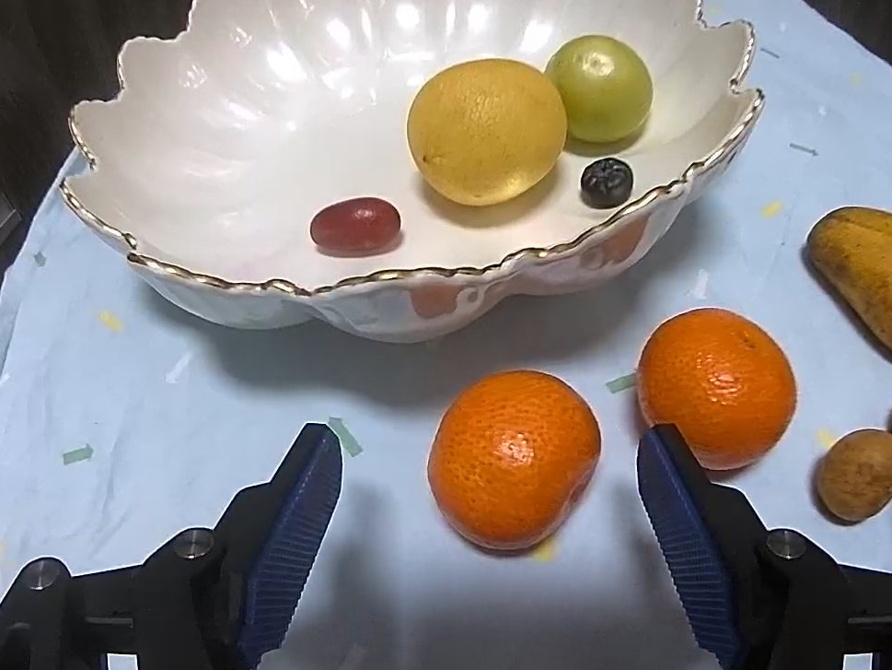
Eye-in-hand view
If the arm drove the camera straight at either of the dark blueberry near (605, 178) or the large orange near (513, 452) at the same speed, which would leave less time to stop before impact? the large orange
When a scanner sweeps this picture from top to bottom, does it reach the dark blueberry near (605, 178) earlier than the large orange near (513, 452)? yes
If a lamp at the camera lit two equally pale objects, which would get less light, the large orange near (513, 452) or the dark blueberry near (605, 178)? the dark blueberry
